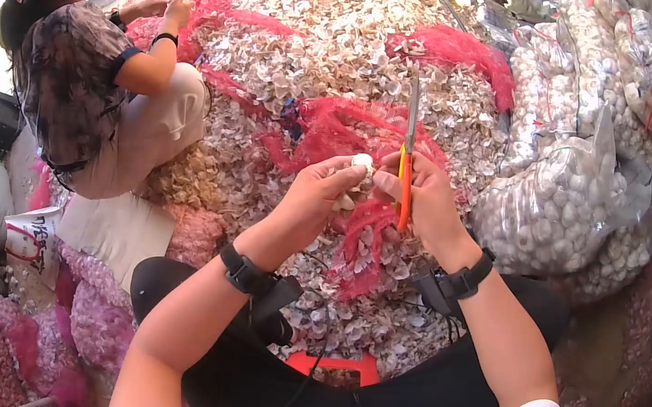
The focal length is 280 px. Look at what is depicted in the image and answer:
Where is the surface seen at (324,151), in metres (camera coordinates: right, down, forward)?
(-0.004, -0.142, 0.760)

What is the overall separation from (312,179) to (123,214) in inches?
29.88

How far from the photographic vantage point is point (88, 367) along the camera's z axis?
26.69 inches

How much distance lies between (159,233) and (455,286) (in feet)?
2.42

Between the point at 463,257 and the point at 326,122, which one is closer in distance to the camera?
the point at 463,257

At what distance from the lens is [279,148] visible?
75.5cm

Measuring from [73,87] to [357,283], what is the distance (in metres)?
0.83

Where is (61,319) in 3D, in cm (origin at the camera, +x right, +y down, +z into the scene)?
(-100.1, 44.4, 64.8)

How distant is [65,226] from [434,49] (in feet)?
4.76

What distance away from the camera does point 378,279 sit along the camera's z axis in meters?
0.76

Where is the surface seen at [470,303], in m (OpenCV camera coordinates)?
(0.180, 0.121, 0.300)

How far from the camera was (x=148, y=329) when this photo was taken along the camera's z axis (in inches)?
10.65

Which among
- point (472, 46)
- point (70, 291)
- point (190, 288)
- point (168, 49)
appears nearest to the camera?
point (190, 288)

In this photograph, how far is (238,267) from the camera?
30.5 cm

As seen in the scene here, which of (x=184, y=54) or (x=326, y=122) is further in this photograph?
(x=184, y=54)

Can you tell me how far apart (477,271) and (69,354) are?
1.31 metres

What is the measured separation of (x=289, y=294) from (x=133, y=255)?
2.101 feet

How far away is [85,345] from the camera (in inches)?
25.31

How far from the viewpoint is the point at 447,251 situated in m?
0.31

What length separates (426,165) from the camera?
335mm

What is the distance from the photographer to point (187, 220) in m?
0.74

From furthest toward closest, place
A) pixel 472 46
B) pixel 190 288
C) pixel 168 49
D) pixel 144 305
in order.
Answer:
pixel 472 46 → pixel 168 49 → pixel 144 305 → pixel 190 288
